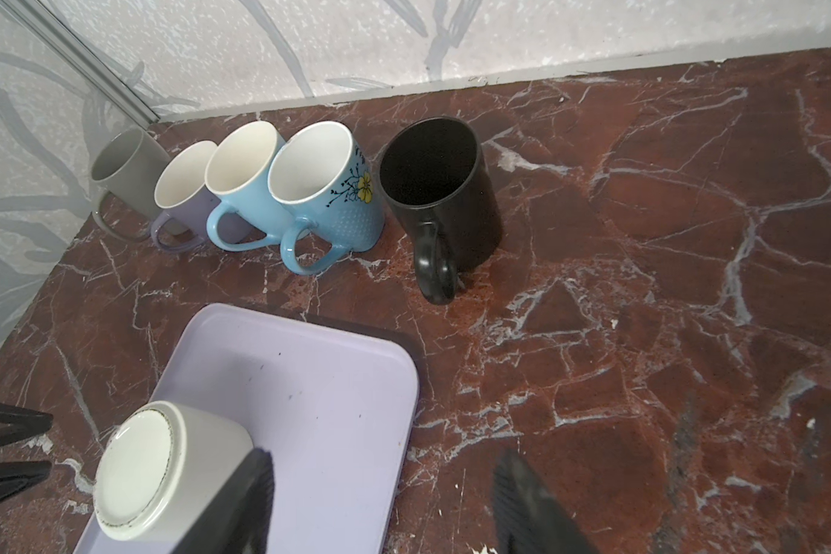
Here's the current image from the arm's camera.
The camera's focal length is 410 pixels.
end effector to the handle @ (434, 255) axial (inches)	7
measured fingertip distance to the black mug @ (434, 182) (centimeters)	27
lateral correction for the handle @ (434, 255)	right
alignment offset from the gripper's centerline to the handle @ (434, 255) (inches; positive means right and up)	2, -2
